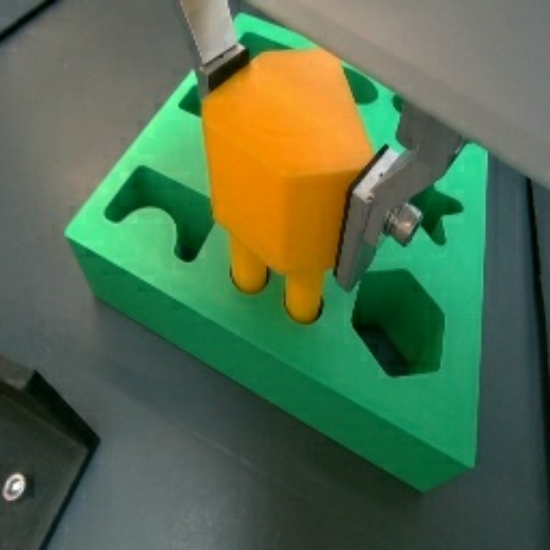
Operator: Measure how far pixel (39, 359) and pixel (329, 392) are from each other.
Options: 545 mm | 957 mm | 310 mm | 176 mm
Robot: 176 mm
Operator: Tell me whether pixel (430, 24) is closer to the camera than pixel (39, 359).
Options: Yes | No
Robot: Yes
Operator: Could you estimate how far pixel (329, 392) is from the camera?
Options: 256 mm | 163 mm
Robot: 163 mm
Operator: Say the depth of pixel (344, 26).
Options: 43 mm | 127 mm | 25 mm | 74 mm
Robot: 74 mm
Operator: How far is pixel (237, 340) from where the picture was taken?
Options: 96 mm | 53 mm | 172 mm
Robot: 172 mm
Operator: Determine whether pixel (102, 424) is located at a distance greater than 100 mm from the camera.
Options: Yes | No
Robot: Yes
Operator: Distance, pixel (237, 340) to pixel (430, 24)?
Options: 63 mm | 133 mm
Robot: 133 mm
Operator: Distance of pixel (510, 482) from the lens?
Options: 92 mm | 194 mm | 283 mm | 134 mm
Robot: 194 mm
